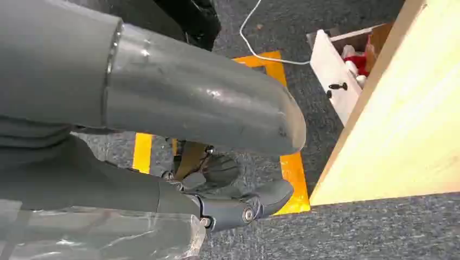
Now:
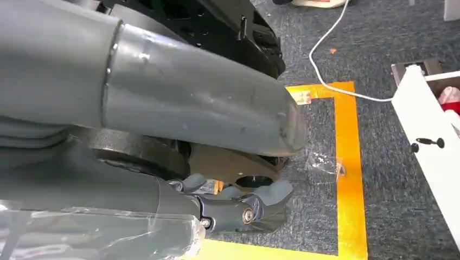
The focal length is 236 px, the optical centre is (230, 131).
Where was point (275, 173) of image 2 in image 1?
hidden
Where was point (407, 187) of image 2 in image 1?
[328, 127]
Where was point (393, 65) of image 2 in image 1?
[307, 35]
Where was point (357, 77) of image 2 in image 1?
[282, 47]
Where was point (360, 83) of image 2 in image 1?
[284, 51]
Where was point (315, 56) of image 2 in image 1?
[245, 31]
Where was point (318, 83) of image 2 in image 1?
[251, 54]
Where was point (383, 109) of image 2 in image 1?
[304, 70]
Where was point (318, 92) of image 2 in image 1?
[251, 62]
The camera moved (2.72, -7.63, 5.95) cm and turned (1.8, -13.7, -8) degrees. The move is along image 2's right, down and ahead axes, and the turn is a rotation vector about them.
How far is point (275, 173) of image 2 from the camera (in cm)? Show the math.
Match in image 1: hidden, so can't triangulate
Depth ≈ 28.5 cm
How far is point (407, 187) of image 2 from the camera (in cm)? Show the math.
Match in image 1: (328, 127)
Lens distortion: small
Corrected for the turn = (328, 127) rotated by (-1.8, 13.7, 8) degrees = (402, 154)
Parallax in y = 154 - 187 = -33 px
Pixels from centre = 154 - 131 = 23 px
Depth = (focal length * move down - pixels from centre * move ahead) / parallax = (236 * (-7.63) - 23 * 5.95) / (-33) = (-1800.68 - 136.85) / (-33) = -1937.53 / (-33) = 58.7 cm
